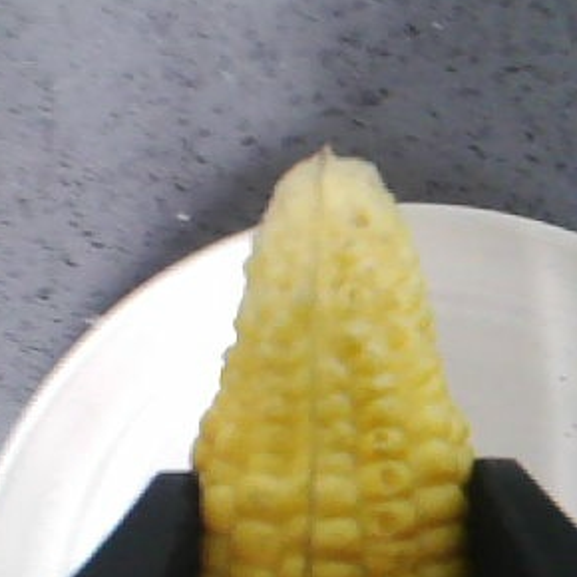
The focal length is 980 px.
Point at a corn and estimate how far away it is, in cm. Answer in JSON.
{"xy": [331, 454], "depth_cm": 10.5}
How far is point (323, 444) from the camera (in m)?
0.105
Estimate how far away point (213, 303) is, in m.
0.213
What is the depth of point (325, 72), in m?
0.232
